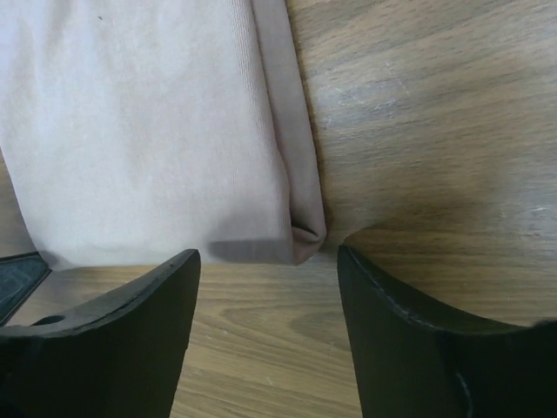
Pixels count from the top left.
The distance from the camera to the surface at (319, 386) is 17.7 cm.
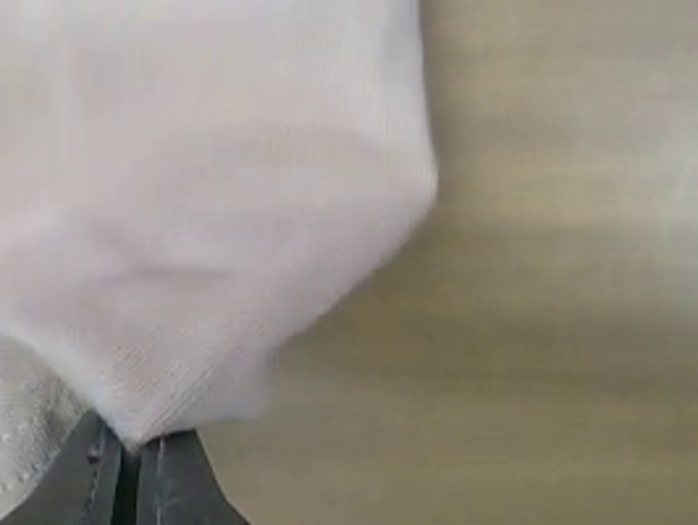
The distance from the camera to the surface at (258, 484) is 21.5 cm.
